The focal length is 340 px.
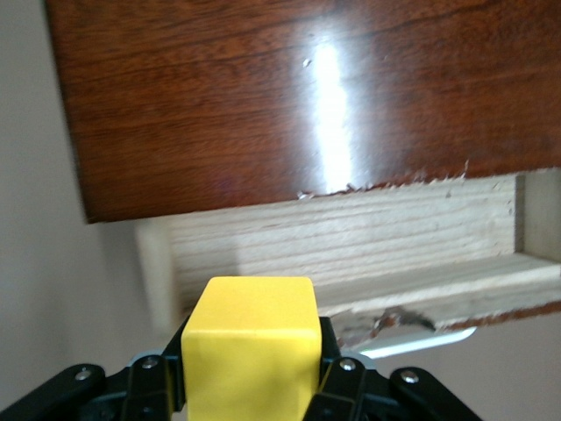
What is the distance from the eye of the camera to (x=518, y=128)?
0.198 metres

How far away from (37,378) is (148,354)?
14.17 inches

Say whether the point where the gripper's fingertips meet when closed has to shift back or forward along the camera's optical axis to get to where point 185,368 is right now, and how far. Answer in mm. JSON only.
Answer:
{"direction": "back", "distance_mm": 45}

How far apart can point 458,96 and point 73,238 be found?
37.8cm

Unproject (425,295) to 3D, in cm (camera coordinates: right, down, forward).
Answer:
(11.0, 6.4, 26.0)

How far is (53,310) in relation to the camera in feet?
1.204

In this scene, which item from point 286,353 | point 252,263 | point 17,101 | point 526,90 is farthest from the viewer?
point 17,101

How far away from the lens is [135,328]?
0.383 metres

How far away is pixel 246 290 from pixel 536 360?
1.724 ft

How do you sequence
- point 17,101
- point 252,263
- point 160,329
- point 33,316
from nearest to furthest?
point 160,329 < point 252,263 < point 17,101 < point 33,316

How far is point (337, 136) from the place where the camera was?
18.5 centimetres

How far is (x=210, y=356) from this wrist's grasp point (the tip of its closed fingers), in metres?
0.049

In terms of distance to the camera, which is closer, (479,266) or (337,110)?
(337,110)

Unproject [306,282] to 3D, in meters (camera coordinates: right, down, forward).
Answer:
(0.011, 0.034, 0.161)

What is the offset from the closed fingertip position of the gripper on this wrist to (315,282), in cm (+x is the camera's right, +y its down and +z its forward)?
(3.8, 0.0, 12.3)

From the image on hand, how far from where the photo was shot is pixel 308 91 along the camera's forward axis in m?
0.181

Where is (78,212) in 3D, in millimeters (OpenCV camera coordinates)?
(-216, 1, 355)

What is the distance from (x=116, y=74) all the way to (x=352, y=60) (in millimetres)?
124

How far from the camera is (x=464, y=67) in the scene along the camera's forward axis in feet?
0.623

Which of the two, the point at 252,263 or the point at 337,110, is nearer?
the point at 337,110

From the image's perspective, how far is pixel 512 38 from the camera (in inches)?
7.55

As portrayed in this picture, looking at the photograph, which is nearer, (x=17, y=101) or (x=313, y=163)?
(x=313, y=163)

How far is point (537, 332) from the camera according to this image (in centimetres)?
47.0

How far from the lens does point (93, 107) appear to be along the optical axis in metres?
0.171

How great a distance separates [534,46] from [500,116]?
0.044 metres

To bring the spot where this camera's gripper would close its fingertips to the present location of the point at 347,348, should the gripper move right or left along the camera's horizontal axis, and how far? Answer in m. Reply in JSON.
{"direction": "right", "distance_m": 0.055}

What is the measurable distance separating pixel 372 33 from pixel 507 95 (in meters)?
0.088
